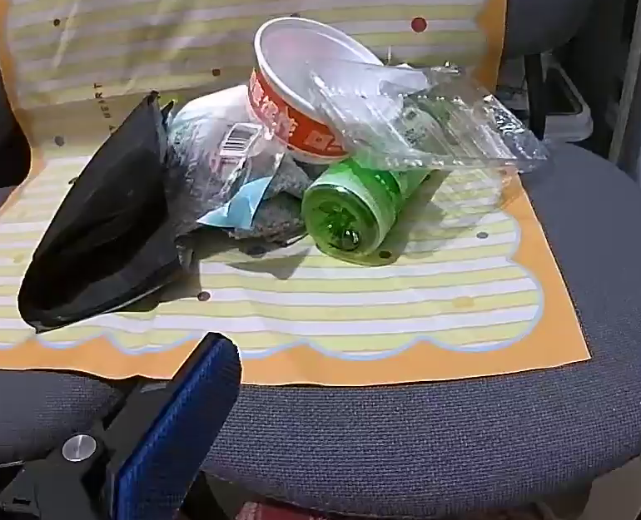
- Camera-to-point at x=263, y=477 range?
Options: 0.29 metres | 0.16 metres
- 0.29 metres
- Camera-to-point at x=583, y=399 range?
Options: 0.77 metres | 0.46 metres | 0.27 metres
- 0.27 metres
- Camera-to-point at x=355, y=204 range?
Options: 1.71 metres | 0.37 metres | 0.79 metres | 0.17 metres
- 0.37 metres
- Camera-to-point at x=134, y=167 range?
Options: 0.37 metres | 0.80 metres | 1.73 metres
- 0.37 metres
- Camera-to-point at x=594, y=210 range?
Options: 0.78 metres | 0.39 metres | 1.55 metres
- 0.39 metres
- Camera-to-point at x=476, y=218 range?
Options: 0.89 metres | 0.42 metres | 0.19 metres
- 0.42 metres
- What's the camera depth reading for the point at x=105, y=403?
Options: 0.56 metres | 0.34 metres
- 0.34 metres
